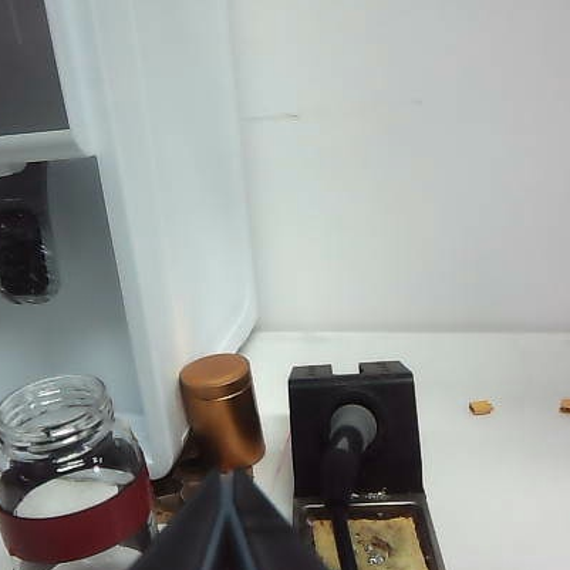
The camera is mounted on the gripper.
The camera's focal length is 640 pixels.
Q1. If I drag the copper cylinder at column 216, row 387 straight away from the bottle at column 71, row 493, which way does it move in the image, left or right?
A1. right

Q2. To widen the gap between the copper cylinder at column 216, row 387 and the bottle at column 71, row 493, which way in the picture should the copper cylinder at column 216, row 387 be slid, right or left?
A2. right

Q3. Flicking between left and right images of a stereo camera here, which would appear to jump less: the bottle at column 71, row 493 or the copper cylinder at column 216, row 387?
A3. the copper cylinder

